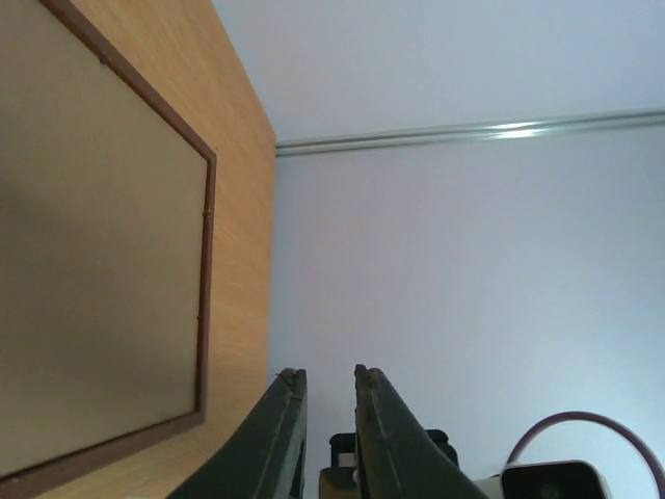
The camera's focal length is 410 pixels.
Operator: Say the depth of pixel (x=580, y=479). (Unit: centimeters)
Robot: 18.2
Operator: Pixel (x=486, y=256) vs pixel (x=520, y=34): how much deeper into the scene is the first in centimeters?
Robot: 16.2
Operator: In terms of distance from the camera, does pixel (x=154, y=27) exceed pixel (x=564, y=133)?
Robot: no
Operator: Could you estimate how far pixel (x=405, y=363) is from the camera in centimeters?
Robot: 76.1
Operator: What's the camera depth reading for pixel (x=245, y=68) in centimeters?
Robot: 71.8
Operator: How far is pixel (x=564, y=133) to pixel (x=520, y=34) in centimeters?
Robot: 30.6
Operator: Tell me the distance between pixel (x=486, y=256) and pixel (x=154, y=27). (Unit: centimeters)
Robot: 67.0
